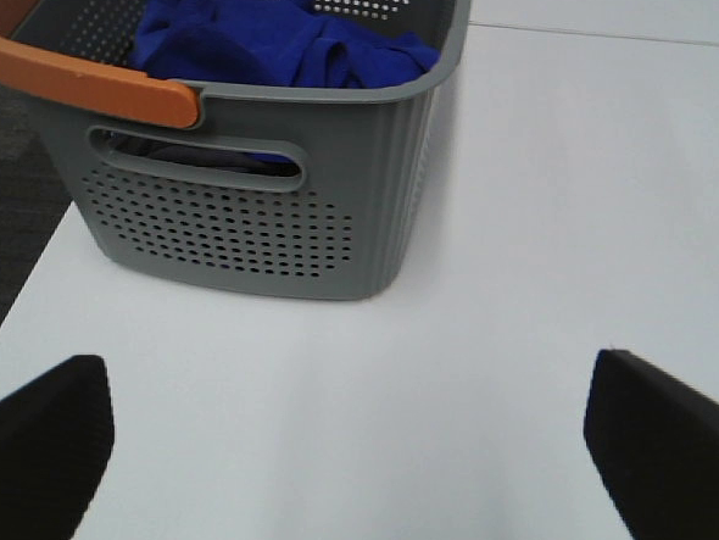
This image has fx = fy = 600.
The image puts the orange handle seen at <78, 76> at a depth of 28.0 cm.
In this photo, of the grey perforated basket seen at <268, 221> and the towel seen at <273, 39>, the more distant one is the towel.
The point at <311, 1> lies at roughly 57.2 cm from the camera.
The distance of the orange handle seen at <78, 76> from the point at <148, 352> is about 19.3 cm.
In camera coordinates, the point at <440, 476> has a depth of 36.4 cm.
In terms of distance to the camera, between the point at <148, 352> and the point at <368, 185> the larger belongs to the point at <148, 352>.
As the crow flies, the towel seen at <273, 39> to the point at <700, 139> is 40.0 cm.
